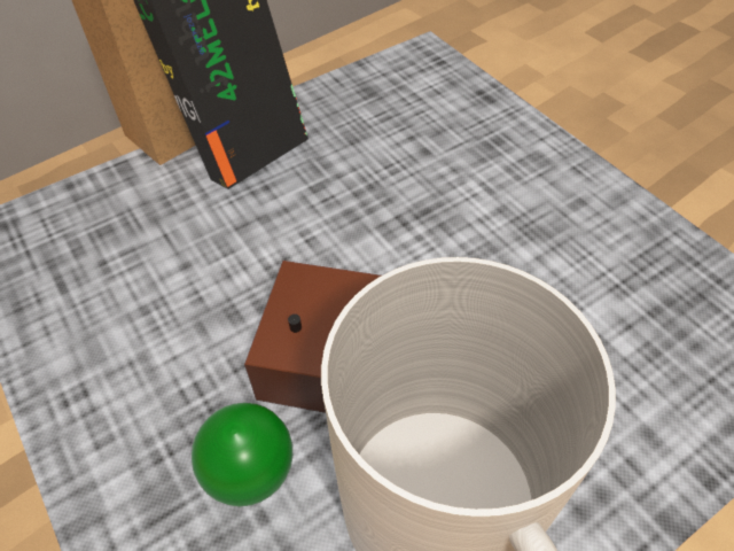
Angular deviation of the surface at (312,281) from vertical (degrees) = 90 deg
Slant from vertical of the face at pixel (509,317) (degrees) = 0 deg
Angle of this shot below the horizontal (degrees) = 52 deg
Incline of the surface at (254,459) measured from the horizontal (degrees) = 37 deg
